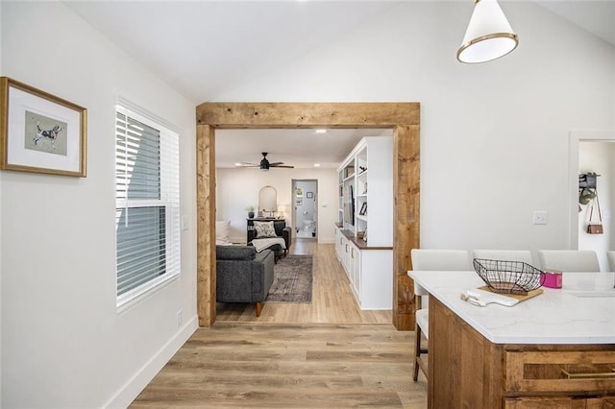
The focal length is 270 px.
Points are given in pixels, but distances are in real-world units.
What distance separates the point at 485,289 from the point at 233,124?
2647 millimetres

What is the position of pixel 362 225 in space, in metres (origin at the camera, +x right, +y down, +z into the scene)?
(0.97, 0.36, 4.76)

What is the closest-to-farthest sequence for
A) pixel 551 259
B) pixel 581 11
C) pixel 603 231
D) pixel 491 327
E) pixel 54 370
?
pixel 491 327 → pixel 54 370 → pixel 551 259 → pixel 581 11 → pixel 603 231

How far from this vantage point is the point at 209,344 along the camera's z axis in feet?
8.64

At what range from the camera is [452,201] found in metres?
2.94

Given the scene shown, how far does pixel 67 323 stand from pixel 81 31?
1.57 metres

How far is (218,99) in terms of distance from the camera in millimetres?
2922

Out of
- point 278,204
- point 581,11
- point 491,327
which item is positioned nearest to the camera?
point 491,327

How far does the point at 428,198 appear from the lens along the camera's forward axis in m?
2.93

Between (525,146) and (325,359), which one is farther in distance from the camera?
(525,146)

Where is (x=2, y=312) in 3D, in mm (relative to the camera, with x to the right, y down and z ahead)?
(-1225, 434, 1090)

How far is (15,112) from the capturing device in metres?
1.13

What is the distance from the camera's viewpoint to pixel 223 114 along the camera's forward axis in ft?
9.55

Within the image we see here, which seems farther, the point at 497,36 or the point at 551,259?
the point at 551,259

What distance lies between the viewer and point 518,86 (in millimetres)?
2910

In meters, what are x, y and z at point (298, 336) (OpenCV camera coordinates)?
(-0.09, 1.35, 2.78)

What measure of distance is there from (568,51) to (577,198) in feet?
5.18

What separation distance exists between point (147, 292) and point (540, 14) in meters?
4.64

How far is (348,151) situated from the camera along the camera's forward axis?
6.17 m

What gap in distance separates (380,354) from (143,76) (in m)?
3.03

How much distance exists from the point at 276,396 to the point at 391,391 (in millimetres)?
848

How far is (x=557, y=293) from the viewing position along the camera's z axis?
1.49 metres
